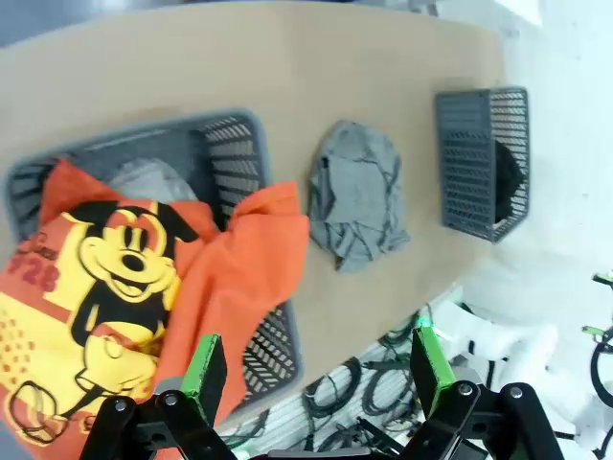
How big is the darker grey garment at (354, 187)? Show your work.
Physical size ≈ 23.4 cm
Edge pixels: (347, 121), (363, 267)
Size in the image = √((363 − 347)² + (267 − 121)²) = 147 px
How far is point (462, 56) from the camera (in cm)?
64.4
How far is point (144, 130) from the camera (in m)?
0.243
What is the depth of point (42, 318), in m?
0.181
